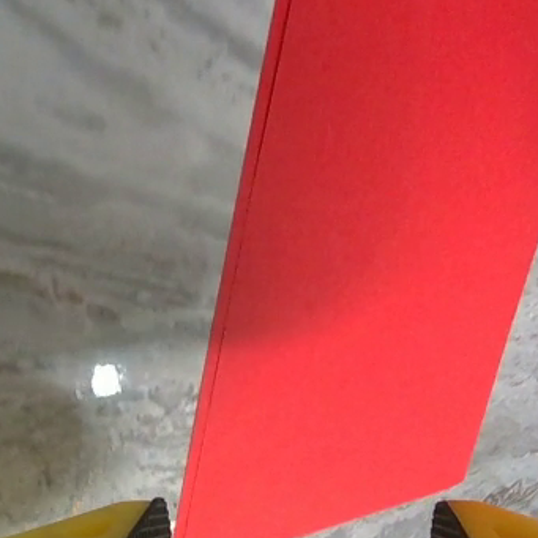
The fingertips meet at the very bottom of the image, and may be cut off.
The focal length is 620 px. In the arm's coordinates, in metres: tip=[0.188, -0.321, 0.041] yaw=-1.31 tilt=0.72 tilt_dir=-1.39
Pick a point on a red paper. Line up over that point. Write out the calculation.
Red paper: at (433, 51)
Going straight down, the gripper lands at: (196, 437)
Offset right in the picture ≈ 0.055 m
Offset up in the picture ≈ 0.061 m
Picture right, in the arm's axes = (cos(yaw), sin(yaw)) = (cos(-1.31), sin(-1.31)) = (0.258, -0.966)
Picture up, in the arm's axes = (-sin(yaw), cos(yaw)) = (0.966, 0.258)
Move = offset right * picture right + offset up * picture up = 0.055 * (0.258, -0.966) + 0.061 * (0.966, 0.258) = (0.073, -0.037) m
Target = tip + move = (0.188, -0.321) + (0.073, -0.037) = (0.261, -0.358) m
Length of the move = sqrt(0.073^2 + (-0.037)^2) = 0.082 m
Already lined up (within 0.02 m)? 0.082 >= 0.02, so no
